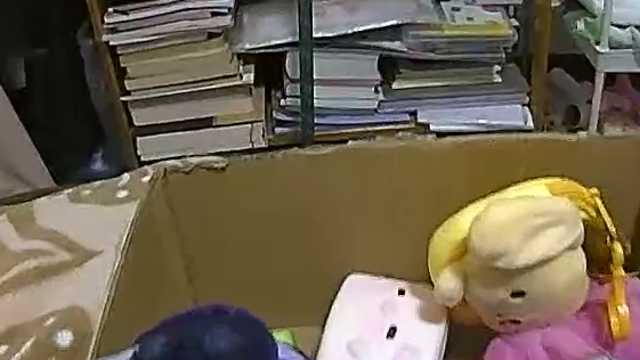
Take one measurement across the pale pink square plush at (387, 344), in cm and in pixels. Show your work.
True size: about 5.2 cm
Endpoints: (322, 334), (444, 353)
Apparent size = sqrt((444 - 322)^2 + (353 - 334)^2) = 123 px
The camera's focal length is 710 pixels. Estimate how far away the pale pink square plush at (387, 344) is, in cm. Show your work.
Distance = focal length * true size / apparent size = 710 * 5.2 / 123 = 30.0 cm
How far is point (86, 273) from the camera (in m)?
0.445
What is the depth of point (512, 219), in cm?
23.4
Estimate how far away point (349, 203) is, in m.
0.319
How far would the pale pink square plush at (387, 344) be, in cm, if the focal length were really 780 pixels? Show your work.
Distance = focal length * true size / apparent size = 780 * 5.2 / 123 = 33.0 cm
